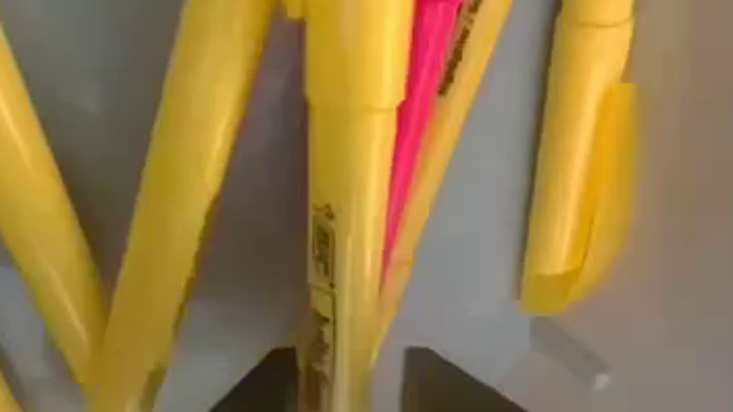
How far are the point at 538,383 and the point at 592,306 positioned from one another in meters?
0.028

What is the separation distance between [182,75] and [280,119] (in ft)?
0.083

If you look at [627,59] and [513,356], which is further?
[513,356]

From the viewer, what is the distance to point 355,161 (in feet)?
0.278

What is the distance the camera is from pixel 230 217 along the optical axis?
4.25 inches

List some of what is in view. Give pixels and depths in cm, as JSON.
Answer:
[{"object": "yellow marker", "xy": [338, 196], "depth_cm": 8.7}]

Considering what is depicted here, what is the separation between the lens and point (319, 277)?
92 millimetres

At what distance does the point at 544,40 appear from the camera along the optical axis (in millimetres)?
120

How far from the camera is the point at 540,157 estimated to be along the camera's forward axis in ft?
0.426

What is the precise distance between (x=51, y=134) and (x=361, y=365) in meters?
0.054

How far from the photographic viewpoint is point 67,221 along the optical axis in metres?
0.086

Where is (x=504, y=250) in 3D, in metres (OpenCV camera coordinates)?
(0.028, 0.010, 0.144)

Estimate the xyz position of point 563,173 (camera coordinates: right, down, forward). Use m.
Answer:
(0.035, -0.006, 0.127)

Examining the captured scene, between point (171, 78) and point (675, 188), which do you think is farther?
point (675, 188)

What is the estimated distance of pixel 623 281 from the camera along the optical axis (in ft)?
0.434

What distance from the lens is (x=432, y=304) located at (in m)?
0.142

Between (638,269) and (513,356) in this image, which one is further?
(513,356)

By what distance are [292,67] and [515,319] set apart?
8.5cm
